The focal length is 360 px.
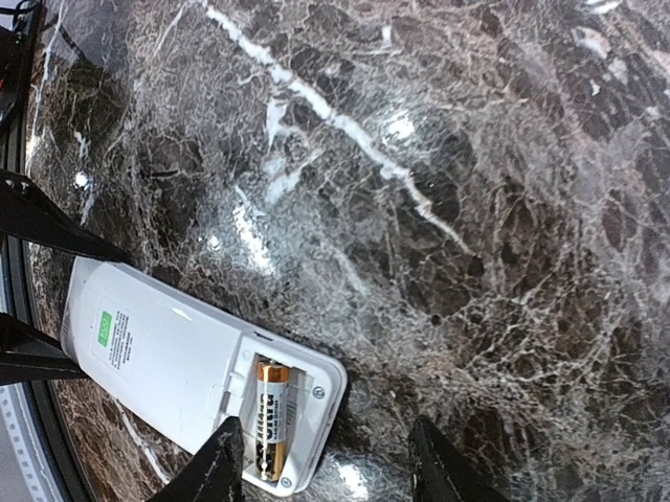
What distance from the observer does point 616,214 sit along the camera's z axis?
9.0cm

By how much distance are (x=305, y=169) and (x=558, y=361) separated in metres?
0.11

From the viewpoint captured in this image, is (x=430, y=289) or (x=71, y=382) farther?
(x=71, y=382)

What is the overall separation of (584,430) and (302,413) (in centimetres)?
9.6

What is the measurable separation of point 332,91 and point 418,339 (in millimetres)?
94

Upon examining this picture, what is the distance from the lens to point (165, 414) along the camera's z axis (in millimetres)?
119

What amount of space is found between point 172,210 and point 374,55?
106 mm

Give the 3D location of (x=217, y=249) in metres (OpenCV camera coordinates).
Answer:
(-0.042, -0.001, 0.136)

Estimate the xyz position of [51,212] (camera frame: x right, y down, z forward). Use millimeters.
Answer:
(-134, -19, 141)

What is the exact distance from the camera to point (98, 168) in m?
0.17

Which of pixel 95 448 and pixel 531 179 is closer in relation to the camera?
pixel 531 179

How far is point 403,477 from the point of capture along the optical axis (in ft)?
0.34

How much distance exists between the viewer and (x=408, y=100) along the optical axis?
116 mm

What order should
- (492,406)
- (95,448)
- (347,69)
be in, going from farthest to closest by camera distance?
1. (95,448)
2. (347,69)
3. (492,406)

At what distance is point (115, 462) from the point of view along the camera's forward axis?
151 mm

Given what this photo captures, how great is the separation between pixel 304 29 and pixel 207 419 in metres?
0.16

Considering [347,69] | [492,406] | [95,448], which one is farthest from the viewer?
[95,448]

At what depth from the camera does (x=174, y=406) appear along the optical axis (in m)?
0.12

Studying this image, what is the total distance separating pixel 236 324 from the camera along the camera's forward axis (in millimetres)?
120

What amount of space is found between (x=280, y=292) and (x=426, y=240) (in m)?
0.05

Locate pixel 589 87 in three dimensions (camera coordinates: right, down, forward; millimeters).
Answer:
(94, -58, 94)

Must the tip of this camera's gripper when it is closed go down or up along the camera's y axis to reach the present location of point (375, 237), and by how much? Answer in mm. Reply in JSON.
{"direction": "up", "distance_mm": 56}

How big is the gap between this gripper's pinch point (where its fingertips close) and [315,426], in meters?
0.01

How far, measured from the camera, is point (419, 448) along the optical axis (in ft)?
0.28

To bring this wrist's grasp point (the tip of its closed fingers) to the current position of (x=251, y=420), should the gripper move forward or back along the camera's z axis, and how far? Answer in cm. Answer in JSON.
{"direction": "forward", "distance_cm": 2.1}

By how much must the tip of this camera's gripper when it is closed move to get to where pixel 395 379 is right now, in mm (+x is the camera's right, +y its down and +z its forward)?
(22, -11, 16)

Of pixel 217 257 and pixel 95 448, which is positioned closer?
pixel 217 257
